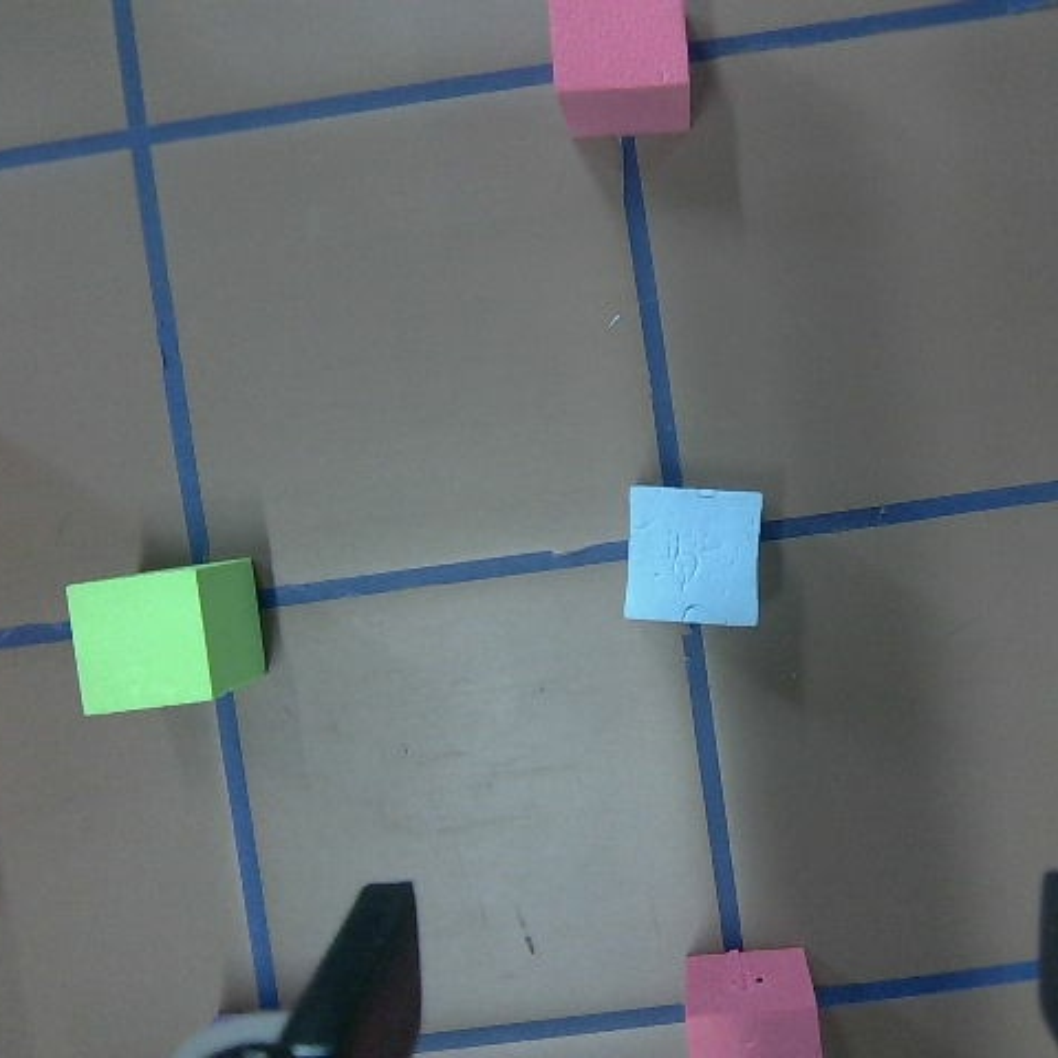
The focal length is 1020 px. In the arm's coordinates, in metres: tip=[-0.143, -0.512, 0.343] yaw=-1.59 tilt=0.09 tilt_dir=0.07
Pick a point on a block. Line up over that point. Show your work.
Block: pixel (168, 638)
Going straight down, the gripper lands at: (680, 630)
Error right in the image ≈ -0.228 m
Error up in the image ≈ 0.008 m
Image right, in the arm's axes = (cos(yaw), sin(yaw)) = (cos(-1.59), sin(-1.59)) = (-0.019, -1.000)
Image up, in the arm's axes = (-sin(yaw), cos(yaw)) = (1.000, -0.019)
Move = error right * image right + error up * image up = -0.228 * (-0.019, -1.000) + 0.008 * (1.000, -0.019) = (0.012, 0.228) m
Goal = tip + move = (-0.143, -0.512) + (0.012, 0.228) = (-0.131, -0.284) m
Length of the move = sqrt(0.012^2 + 0.228^2) = 0.228 m
Lined up before moving (within 0.02 m)? 0.228 >= 0.02, so no
